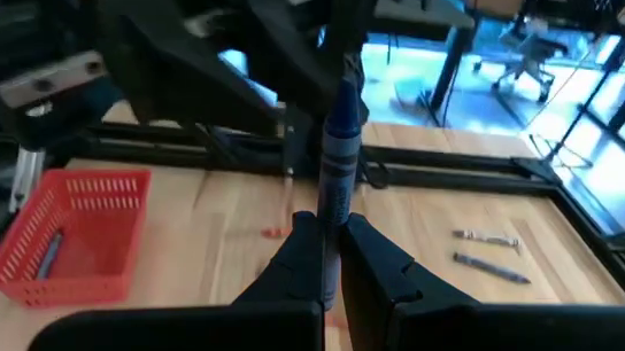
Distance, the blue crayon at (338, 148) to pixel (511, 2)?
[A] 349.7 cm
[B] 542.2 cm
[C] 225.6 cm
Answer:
C
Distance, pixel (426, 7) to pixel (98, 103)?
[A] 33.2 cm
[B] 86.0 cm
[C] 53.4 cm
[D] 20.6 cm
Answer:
B
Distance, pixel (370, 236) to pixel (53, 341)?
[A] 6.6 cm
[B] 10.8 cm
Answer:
A
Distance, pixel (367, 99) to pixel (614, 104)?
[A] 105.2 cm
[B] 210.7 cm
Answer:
B
